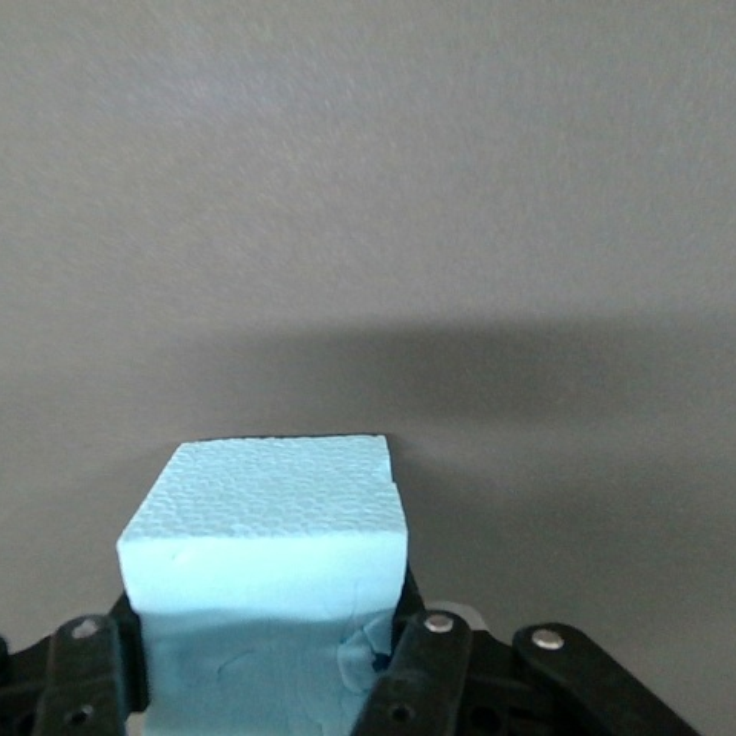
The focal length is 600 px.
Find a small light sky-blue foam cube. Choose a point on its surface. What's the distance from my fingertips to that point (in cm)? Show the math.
Where the fingertips would meet: pixel (280, 599), depth ≈ 16.4 cm
Small light sky-blue foam cube: pixel (262, 551), depth ≈ 12.1 cm
Ahead = object depth - fingertip depth = 12.1 - 16.4 = -4.3 cm
Right of the fingertips ≈ -0.1 cm
Down from the fingertips ≈ -2.6 cm
Distance = √(ahead² + right² + down²) = √((-4.3)² + (-0.1)² + (-2.6)²) = 5.0 cm
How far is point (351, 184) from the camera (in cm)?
16.2
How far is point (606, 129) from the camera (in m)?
0.155
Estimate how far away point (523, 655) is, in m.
0.108
